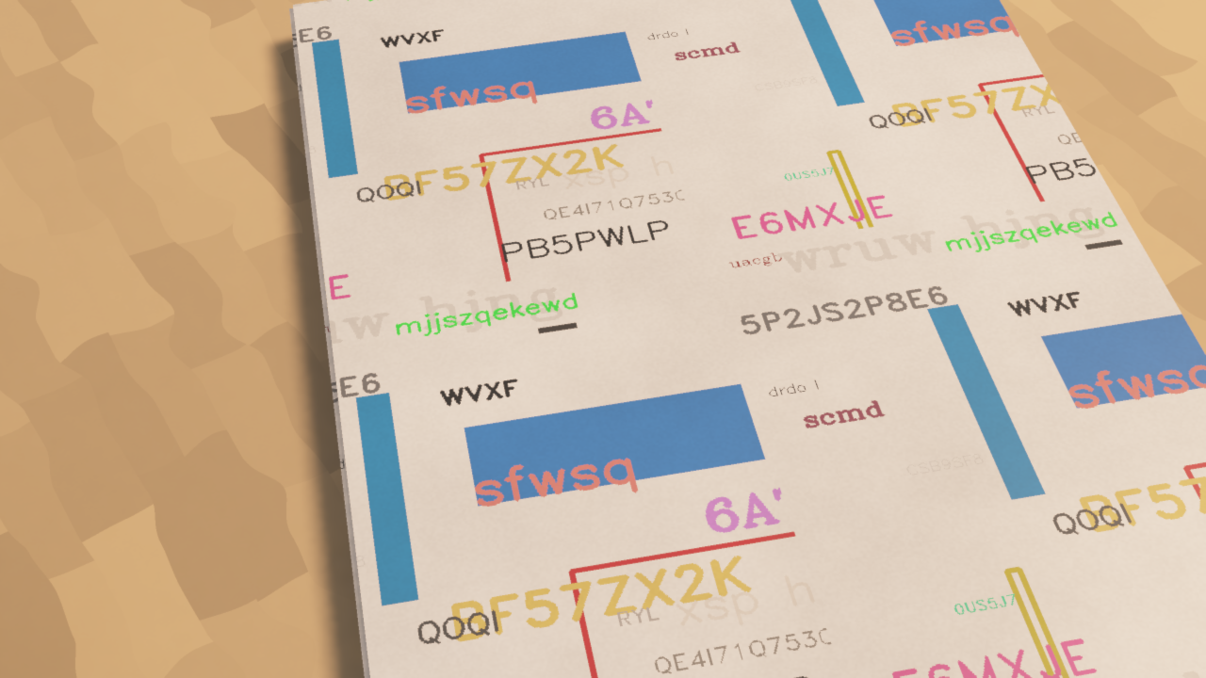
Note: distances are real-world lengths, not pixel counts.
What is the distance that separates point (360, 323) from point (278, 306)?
0.026m

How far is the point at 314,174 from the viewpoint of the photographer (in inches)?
14.89

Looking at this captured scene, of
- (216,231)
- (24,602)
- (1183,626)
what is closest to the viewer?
(1183,626)

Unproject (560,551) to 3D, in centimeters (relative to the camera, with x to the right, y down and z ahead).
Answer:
(-0.7, 3.7, 30.8)

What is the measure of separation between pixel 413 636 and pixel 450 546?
0.063 feet

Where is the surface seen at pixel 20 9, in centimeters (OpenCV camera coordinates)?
(-14.4, -8.1, 43.8)

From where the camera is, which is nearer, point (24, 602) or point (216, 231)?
point (24, 602)

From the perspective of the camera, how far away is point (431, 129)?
38.8 centimetres

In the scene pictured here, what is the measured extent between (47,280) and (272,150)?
2.31 inches

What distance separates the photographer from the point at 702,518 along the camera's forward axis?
0.313 metres

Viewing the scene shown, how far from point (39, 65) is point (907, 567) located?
24.5 cm

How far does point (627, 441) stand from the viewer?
1.067ft

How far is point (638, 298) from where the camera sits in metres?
0.351

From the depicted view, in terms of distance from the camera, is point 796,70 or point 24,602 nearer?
point 24,602

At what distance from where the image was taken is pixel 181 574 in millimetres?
319

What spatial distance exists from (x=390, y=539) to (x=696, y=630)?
2.23 inches

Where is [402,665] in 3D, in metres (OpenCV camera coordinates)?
(-0.033, 0.054, 0.293)

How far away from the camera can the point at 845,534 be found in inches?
12.18

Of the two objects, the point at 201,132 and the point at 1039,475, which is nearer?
the point at 1039,475

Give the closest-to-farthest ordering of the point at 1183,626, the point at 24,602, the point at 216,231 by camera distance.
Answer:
1. the point at 1183,626
2. the point at 24,602
3. the point at 216,231

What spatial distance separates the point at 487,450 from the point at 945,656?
9.0 centimetres

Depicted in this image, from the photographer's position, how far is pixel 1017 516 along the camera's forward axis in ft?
1.021

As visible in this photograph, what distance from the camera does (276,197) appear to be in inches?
15.27
